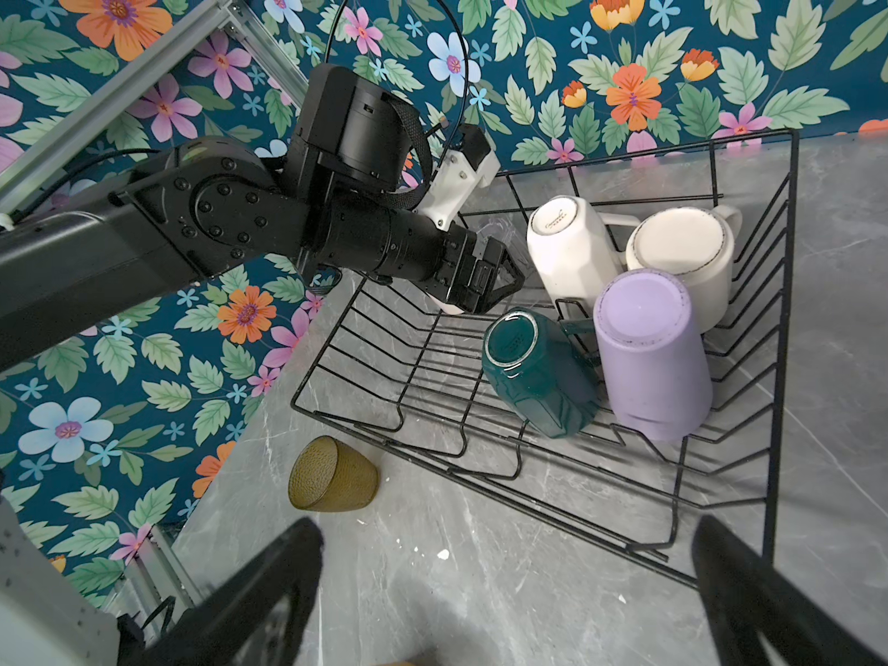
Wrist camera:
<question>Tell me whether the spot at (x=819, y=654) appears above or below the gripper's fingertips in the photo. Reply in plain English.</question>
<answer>In the photo, the spot at (x=819, y=654) is below the gripper's fingertips.</answer>
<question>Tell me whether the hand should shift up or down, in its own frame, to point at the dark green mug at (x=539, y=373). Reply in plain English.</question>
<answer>For pointing at the dark green mug at (x=539, y=373), the required vertical shift in gripper coordinates is down.</answer>
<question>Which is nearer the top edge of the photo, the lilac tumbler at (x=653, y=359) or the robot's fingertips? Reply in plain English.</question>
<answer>The lilac tumbler at (x=653, y=359) is nearer the top of the photo than the robot's fingertips.</answer>
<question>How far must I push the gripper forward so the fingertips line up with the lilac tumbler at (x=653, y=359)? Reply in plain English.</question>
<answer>Measured along the approach axis, the fingertips are short of the lilac tumbler at (x=653, y=359) by 14.0 cm.</answer>
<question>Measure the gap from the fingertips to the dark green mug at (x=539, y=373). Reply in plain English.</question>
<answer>The distance from the fingertips to the dark green mug at (x=539, y=373) is 19.5 cm.</answer>
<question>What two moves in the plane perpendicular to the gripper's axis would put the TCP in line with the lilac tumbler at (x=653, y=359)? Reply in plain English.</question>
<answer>In the gripper's own frame, pointing the fingers straight at the lilac tumbler at (x=653, y=359) calls for a shift of 9.8 cm right and 3.6 cm down.</answer>
